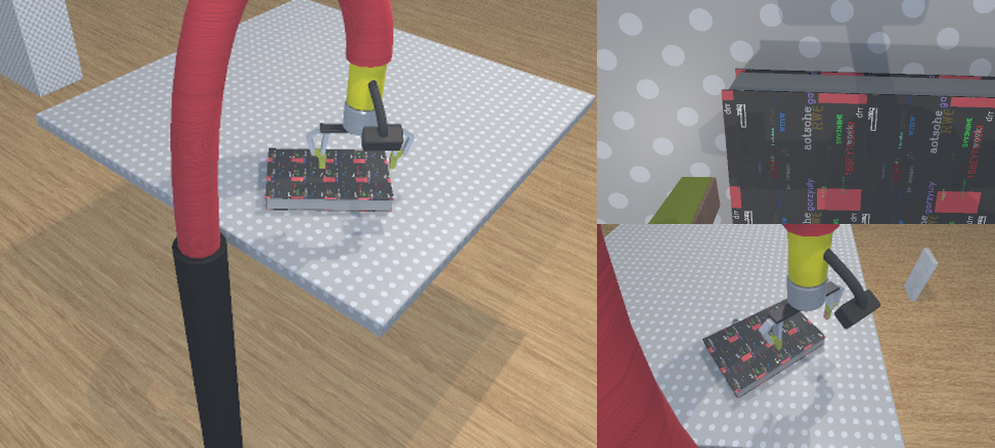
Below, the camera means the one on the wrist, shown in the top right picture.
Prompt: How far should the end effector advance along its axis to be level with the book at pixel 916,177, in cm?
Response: Around 7.1 cm.

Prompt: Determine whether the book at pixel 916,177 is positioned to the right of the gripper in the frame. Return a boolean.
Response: True

